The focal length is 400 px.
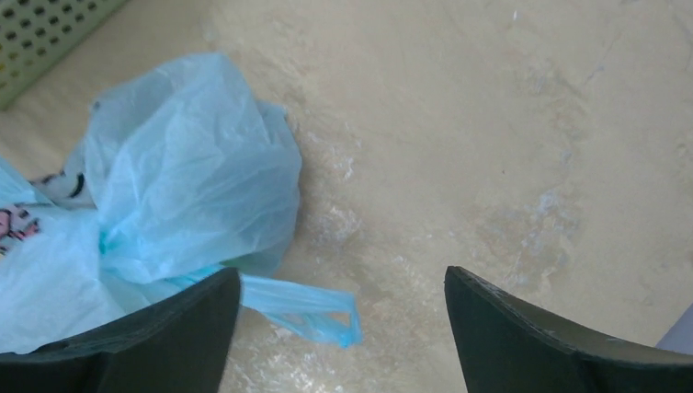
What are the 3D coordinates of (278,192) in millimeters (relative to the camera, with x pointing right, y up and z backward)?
(-47, 2, -275)

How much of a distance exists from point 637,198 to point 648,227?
0.028 metres

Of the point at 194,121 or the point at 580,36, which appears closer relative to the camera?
the point at 194,121

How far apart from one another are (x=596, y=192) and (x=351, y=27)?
0.266 metres

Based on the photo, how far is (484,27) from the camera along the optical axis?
368mm

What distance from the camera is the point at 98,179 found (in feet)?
0.771

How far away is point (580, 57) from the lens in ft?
1.194

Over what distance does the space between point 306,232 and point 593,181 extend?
0.260 meters

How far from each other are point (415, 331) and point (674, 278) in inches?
9.18

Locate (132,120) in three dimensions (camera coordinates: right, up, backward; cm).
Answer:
(-13.4, 4.8, -25.1)

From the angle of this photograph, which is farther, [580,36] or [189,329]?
[580,36]

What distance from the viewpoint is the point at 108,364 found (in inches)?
2.62

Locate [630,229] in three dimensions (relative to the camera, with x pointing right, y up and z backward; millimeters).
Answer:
(253, -29, -350)

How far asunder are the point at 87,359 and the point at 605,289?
1.298 ft

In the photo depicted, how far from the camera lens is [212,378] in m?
0.119

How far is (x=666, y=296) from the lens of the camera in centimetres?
34.5

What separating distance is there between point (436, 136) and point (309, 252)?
0.154 metres

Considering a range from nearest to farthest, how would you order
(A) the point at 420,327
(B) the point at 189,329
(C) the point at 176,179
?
(B) the point at 189,329, (C) the point at 176,179, (A) the point at 420,327

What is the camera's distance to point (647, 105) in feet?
1.178

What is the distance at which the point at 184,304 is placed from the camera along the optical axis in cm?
10.1

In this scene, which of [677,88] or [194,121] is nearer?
[194,121]

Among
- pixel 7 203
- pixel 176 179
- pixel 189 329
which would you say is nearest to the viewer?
pixel 189 329

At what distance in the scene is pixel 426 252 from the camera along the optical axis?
352 mm
